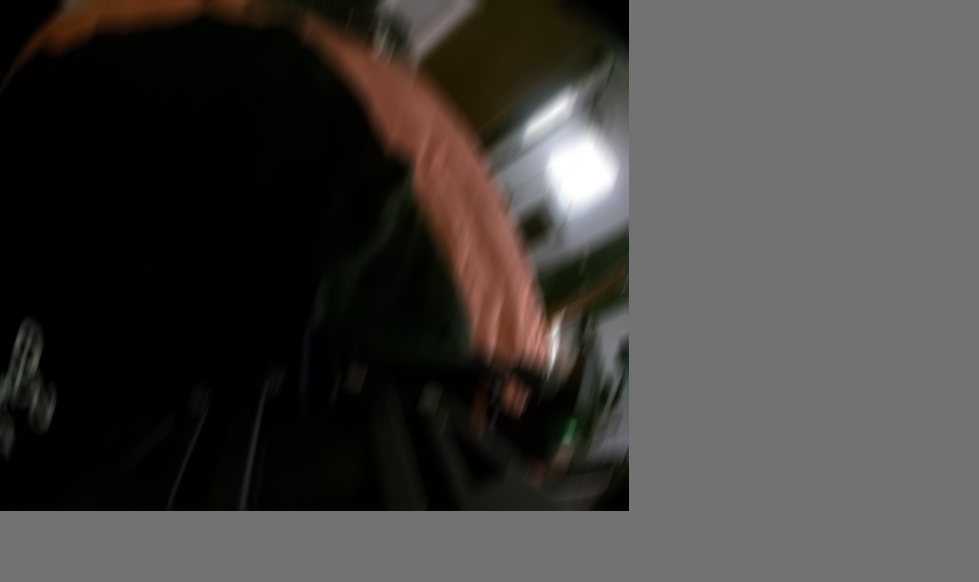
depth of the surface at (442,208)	285 mm
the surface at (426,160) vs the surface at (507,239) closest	the surface at (426,160)
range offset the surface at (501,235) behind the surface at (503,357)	123 mm
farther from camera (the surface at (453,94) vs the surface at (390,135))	the surface at (453,94)
